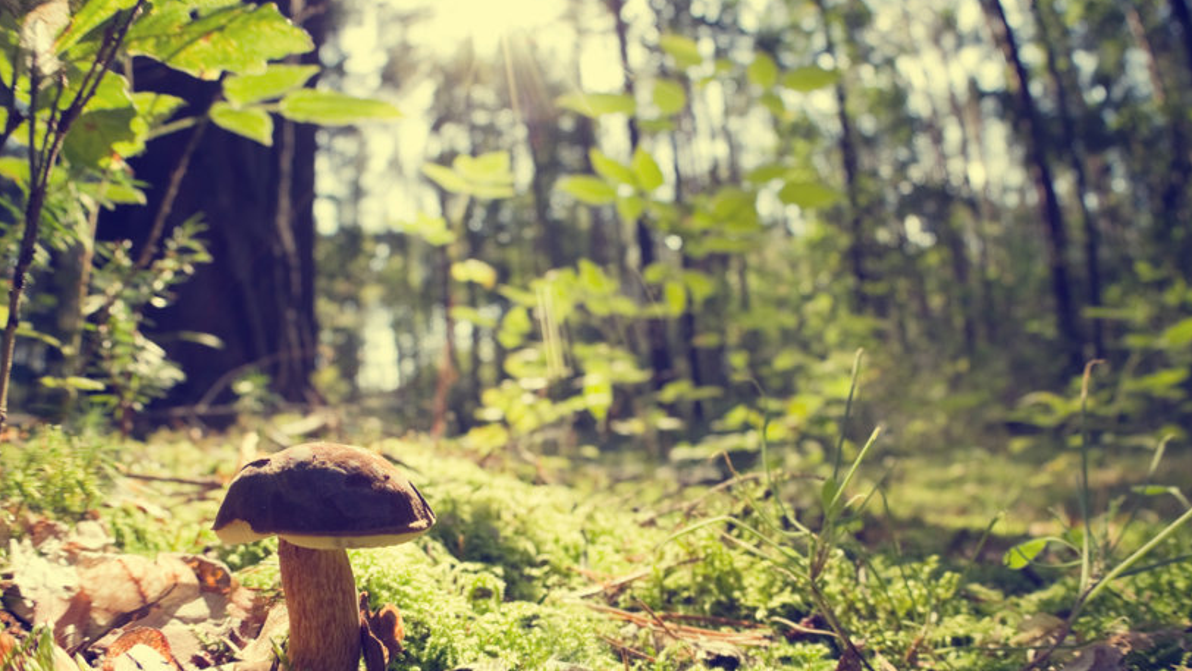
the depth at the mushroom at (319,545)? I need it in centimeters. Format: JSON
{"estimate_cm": 31.6}

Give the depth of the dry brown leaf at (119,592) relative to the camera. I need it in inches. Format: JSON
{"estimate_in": 13.6}

